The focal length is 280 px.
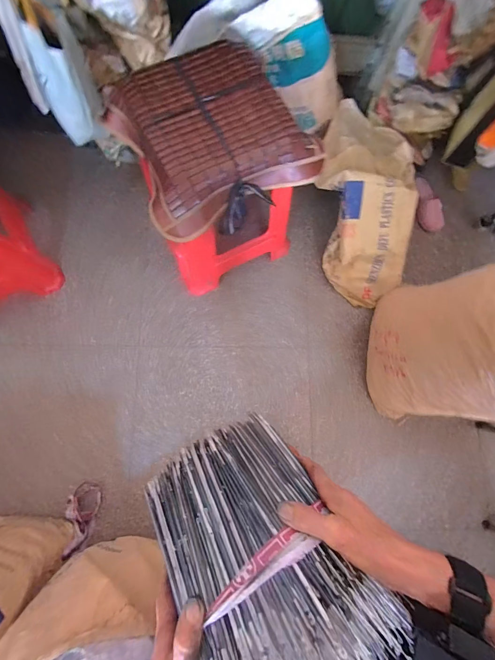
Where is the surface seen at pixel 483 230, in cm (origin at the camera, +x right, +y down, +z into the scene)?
(95.5, -40.0, 114.6)

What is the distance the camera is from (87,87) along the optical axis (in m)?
0.802

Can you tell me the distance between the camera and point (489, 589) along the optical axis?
0.756 feet

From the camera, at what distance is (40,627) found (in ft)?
1.805

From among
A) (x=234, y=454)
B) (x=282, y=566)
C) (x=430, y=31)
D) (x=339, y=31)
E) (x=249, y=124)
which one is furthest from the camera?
(x=339, y=31)

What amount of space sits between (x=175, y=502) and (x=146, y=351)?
75.7 cm

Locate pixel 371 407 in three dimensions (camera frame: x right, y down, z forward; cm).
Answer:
(44.1, 27.7, 101.4)

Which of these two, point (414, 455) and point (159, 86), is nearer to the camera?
point (159, 86)

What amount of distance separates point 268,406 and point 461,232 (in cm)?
107.0

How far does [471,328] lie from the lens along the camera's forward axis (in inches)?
22.48

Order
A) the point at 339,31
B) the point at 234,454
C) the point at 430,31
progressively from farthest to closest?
the point at 339,31 > the point at 430,31 > the point at 234,454

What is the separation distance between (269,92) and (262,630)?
897mm

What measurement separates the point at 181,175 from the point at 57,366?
0.808m

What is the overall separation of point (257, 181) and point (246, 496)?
63.5 centimetres

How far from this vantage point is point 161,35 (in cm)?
84.2

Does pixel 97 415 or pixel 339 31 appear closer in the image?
pixel 97 415

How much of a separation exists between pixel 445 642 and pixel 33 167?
1612mm

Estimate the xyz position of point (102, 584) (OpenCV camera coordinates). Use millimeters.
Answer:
(-285, 500, 557)

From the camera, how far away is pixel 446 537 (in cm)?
94.1

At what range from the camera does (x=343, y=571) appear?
0.840ft

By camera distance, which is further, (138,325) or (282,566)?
(138,325)

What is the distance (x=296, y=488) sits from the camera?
0.317m

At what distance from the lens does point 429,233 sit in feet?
3.753
